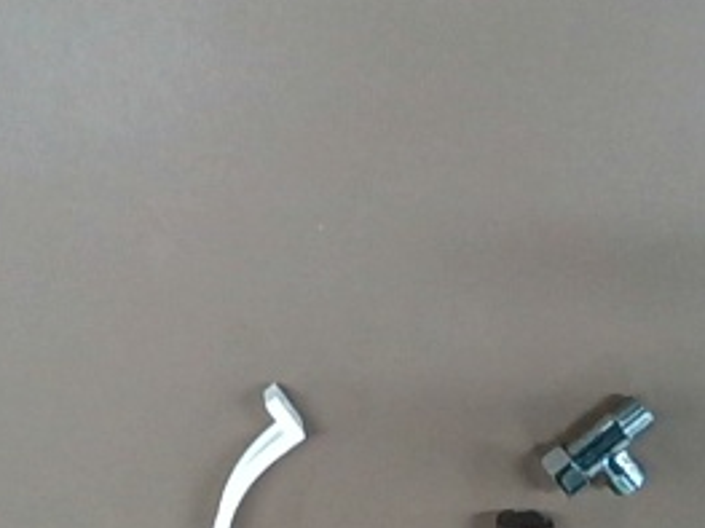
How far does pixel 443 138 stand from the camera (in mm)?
514

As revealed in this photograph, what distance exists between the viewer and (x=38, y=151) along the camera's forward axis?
0.511 meters

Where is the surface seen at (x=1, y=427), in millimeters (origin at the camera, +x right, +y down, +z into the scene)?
(-181, 84, 529)

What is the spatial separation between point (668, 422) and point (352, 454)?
0.164 metres

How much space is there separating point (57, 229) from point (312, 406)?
15.6 cm

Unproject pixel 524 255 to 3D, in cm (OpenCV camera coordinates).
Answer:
(8.6, -0.4, 52.2)

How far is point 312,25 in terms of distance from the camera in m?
0.505

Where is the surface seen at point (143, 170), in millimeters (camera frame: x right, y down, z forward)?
(-103, -46, 513)

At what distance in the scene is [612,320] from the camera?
52.7 cm

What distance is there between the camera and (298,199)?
0.516 m

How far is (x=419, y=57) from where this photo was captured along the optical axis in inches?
20.01

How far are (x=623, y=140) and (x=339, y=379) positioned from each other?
7.27 inches

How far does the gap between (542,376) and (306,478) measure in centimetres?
13.2

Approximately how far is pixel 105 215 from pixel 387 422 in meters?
0.176

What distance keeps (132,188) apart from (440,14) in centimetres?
17.3

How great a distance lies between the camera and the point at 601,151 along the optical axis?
20.31 inches

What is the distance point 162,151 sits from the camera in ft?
1.680

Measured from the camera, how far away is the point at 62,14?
1.648 ft
